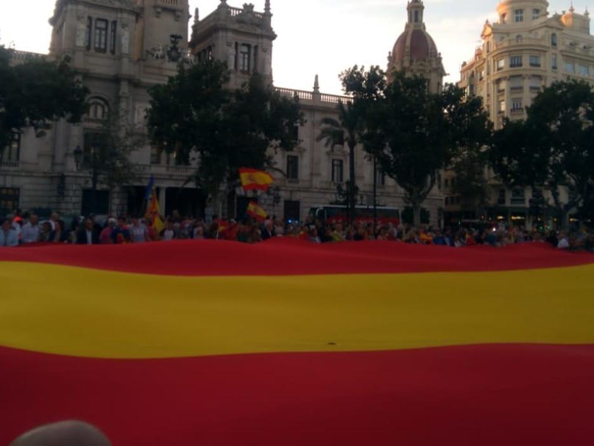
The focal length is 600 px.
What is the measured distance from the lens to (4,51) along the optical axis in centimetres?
2773

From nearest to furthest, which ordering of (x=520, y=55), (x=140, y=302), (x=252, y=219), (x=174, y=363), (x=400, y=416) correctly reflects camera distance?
(x=400, y=416) < (x=174, y=363) < (x=140, y=302) < (x=252, y=219) < (x=520, y=55)

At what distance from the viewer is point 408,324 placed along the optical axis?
641 centimetres

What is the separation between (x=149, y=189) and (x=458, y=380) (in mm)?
23850

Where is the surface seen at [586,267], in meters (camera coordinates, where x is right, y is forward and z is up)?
(5.42, 11.61, -0.83)

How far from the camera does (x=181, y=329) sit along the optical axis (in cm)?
555

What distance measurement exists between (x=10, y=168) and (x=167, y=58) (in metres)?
15.6

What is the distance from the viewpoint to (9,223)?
12.4m

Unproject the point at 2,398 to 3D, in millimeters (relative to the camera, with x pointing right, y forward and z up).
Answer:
(-1807, 3606, -1077)

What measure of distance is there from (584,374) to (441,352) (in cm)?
107

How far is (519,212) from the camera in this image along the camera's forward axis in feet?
228

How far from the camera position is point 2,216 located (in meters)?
22.4

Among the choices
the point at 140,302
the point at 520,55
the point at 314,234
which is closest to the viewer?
the point at 140,302

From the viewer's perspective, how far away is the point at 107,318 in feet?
18.6

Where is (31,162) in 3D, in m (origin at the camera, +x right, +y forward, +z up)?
(-19.39, 43.02, 4.44)

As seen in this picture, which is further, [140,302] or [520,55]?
[520,55]

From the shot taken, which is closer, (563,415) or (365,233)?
(563,415)

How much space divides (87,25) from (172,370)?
153ft

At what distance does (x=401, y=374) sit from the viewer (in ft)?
13.8

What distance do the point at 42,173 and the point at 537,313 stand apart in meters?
42.0

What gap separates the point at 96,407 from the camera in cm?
360

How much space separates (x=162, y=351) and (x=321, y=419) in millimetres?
1841

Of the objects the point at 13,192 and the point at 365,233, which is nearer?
the point at 365,233
